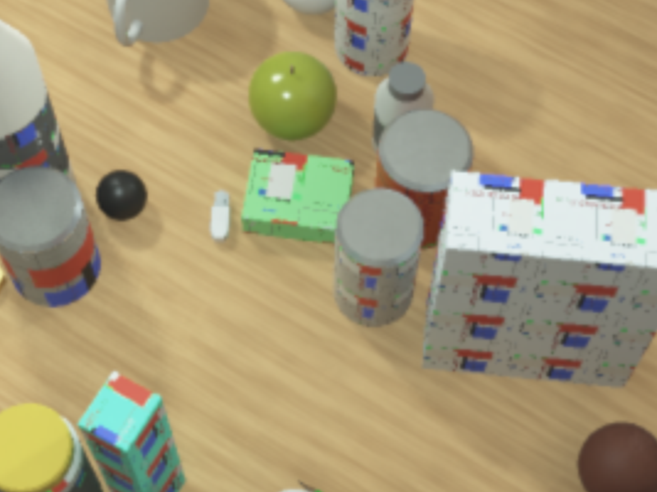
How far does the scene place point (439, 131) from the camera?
1067mm

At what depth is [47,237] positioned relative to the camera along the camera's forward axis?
102.2 centimetres

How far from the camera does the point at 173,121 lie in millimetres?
1196

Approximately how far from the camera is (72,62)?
1221 mm

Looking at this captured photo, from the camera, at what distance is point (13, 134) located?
1017mm

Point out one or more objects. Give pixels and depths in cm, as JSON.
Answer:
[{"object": "box", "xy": [554, 279], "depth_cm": 92.4}, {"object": "jar", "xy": [40, 473], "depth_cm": 90.9}]

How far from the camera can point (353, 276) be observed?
103.5 cm

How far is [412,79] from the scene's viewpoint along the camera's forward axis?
1098 millimetres
